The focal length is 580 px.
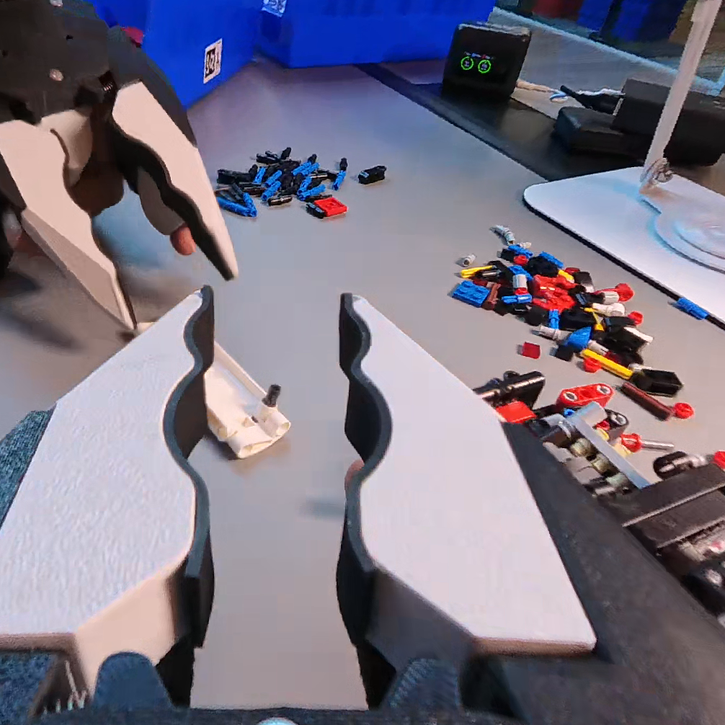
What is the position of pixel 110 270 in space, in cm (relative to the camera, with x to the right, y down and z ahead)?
(-10.6, -3.8, 22.7)

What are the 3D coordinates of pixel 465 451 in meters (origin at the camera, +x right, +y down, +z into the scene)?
(0.014, 0.013, 0.090)

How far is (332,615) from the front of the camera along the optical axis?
0.607 ft

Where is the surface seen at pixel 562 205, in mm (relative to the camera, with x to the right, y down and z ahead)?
(137, -113, 439)

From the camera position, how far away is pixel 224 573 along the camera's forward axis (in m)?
0.19

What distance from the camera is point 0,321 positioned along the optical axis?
0.26 m

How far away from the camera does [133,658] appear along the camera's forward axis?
58mm

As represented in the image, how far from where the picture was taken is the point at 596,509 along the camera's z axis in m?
0.08

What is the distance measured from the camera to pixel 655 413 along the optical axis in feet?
0.94

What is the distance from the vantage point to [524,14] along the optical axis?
490.3 cm

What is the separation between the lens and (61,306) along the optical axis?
0.887 feet

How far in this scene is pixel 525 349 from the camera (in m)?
0.30
